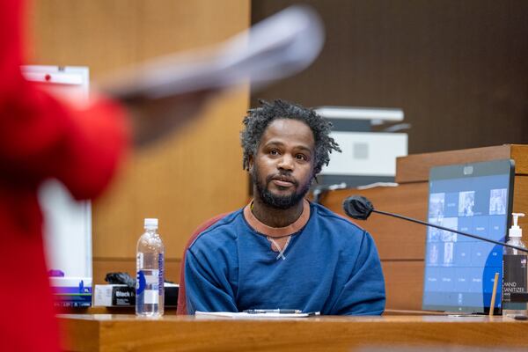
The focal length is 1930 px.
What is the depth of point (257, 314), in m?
3.793
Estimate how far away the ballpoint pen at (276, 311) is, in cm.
416.0
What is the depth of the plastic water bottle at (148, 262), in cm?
456.2
